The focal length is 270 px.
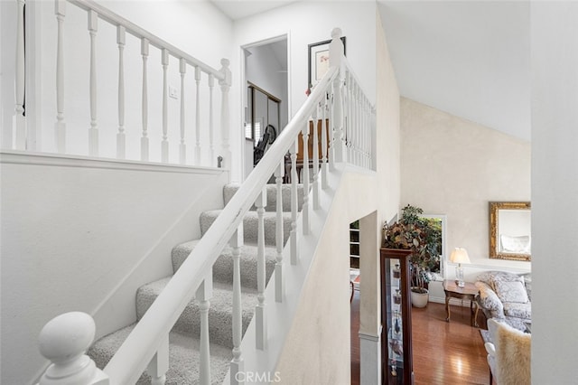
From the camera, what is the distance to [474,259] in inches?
233

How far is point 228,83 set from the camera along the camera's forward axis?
2.25 m

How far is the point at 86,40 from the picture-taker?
87.0 inches

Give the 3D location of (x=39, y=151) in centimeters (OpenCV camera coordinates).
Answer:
(-112, -18, 122)

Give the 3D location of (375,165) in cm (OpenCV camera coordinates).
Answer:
(99, -30, 313)

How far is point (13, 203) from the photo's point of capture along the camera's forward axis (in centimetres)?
110

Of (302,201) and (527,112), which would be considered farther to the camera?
(527,112)

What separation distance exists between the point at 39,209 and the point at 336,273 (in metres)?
1.54

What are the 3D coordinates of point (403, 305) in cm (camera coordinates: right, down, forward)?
(140, 139, 335)

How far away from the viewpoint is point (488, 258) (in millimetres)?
5801

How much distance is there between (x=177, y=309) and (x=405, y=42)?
13.8 ft

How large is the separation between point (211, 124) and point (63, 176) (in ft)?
3.56

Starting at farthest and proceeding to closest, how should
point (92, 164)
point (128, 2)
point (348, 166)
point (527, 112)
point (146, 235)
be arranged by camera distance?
point (527, 112) → point (128, 2) → point (348, 166) → point (146, 235) → point (92, 164)

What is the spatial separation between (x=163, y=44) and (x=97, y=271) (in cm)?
142

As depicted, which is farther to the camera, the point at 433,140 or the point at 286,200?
the point at 433,140

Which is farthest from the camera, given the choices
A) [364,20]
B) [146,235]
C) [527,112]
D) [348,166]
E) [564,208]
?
[527,112]

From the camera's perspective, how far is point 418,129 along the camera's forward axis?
20.9 ft

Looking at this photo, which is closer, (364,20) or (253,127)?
(364,20)

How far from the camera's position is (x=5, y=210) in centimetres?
108

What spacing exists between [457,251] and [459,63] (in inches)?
152

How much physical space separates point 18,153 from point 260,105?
12.2 ft

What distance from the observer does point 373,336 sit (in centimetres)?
323

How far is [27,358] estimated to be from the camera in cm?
115
